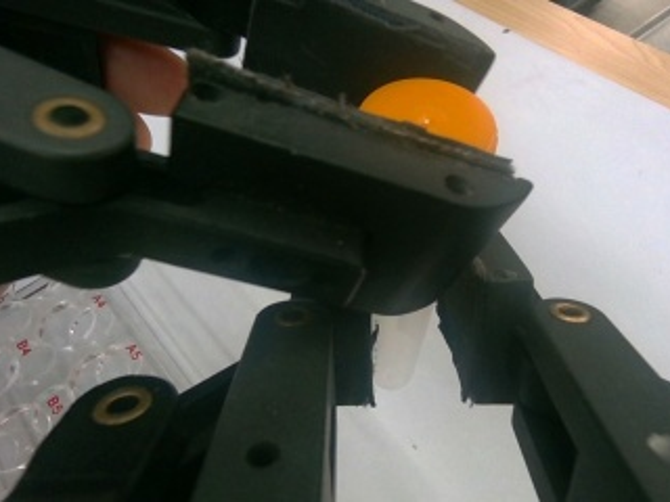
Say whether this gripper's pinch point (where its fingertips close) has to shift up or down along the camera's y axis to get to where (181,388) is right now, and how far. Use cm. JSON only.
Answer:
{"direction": "down", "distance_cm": 5.5}

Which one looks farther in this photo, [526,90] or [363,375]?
[526,90]

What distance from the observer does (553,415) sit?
64mm

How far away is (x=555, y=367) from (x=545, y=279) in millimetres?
181

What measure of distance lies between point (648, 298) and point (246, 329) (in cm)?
19.9

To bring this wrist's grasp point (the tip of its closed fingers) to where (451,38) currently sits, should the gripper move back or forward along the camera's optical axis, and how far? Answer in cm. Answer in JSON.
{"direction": "back", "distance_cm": 3.8}

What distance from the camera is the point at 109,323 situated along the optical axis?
0.754ft

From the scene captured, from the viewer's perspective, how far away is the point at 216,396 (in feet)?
0.213

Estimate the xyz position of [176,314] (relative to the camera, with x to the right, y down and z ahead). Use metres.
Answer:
(-0.077, 0.031, 0.230)

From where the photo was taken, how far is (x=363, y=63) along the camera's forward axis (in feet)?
0.256

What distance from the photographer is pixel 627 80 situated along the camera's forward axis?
0.343 metres

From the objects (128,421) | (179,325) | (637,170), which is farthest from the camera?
(637,170)

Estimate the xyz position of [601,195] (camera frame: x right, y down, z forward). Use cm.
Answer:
(15.6, -3.2, 25.3)

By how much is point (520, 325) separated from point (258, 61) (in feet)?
0.212

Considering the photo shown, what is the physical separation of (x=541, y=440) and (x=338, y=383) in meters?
0.034

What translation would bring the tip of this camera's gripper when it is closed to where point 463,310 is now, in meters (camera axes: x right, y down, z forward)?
(0.005, 0.004, -0.029)

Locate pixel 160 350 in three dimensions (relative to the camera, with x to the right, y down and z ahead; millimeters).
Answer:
(-81, 47, 220)

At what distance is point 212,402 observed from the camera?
6.4 cm

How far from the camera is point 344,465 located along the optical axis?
7.24 inches

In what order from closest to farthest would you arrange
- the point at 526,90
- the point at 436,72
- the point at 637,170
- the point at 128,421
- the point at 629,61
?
the point at 128,421
the point at 436,72
the point at 637,170
the point at 526,90
the point at 629,61

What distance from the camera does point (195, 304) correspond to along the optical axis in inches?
9.17

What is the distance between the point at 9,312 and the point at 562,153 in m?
0.287

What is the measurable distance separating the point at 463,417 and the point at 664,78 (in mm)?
334

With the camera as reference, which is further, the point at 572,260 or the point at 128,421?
the point at 572,260

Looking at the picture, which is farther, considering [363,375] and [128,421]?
[363,375]

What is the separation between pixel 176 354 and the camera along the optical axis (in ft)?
0.714

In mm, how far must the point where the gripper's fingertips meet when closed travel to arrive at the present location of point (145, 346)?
158
